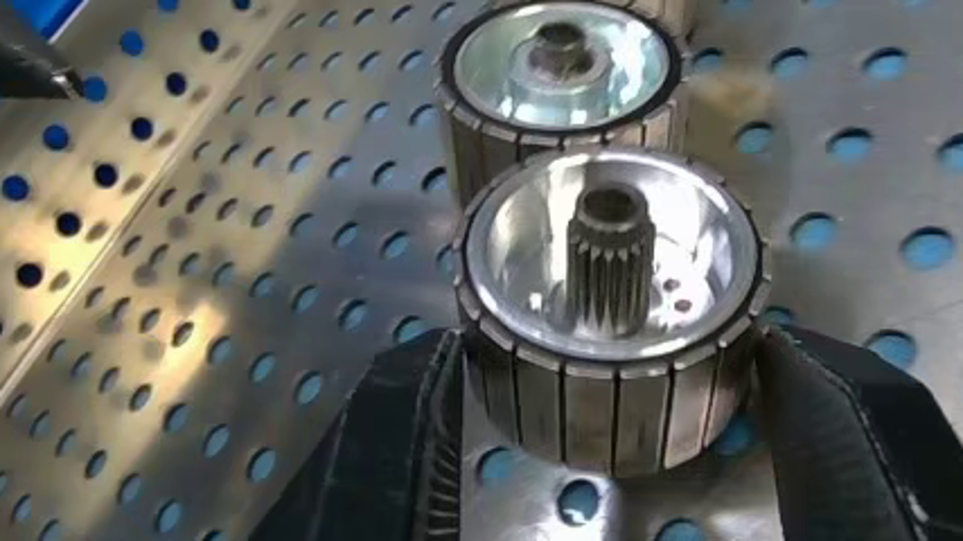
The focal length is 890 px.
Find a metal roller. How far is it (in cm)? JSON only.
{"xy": [612, 282], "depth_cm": 9.4}
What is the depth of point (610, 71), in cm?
12.6
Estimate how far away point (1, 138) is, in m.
0.200
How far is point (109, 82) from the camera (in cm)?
21.7
